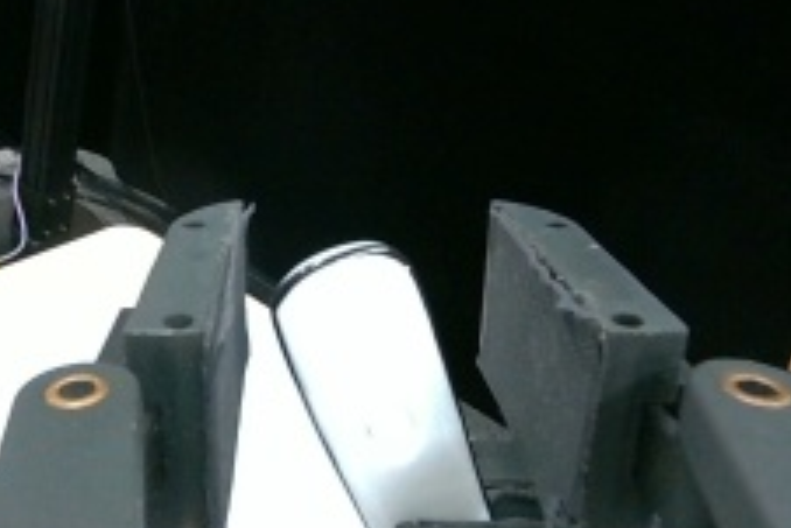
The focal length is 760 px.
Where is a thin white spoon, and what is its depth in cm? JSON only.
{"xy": [372, 375], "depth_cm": 8.9}
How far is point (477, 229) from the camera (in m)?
1.18
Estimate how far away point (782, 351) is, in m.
0.99
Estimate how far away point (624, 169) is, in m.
1.03
